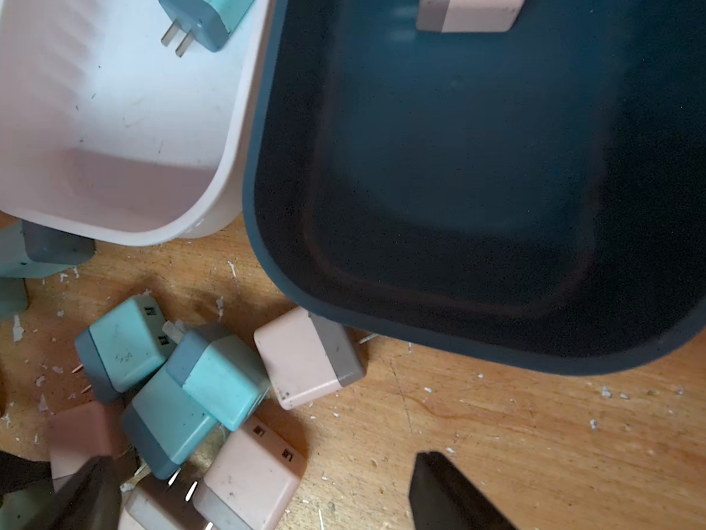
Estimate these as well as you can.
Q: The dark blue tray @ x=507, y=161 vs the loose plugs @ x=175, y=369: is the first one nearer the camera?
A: No
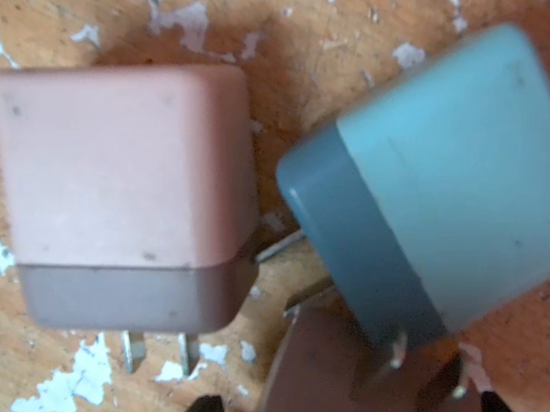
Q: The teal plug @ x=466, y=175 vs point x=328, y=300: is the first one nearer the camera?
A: Yes
